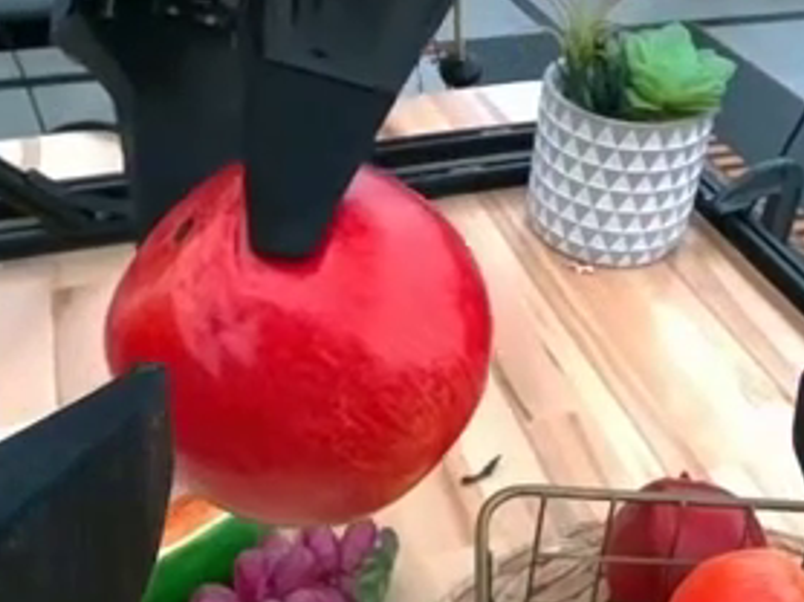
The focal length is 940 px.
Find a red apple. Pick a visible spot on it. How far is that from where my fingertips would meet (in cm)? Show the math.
Where the fingertips would meet: at (503, 400), depth ≈ 10.9 cm
Red apple: at (319, 351), depth ≈ 17.7 cm
Forward = object depth - fingertip depth = 17.7 - 10.9 = 6.8 cm
Right of the fingertips ≈ -2.8 cm
Down from the fingertips ≈ 0.2 cm
Total distance = sqrt(forward^2 + right^2 + down^2) = sqrt(6.8^2 + (-2.8)^2 + 0.2^2) = 7.4 cm
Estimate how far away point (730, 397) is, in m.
0.622
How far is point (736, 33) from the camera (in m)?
3.264
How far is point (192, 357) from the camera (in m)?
0.181
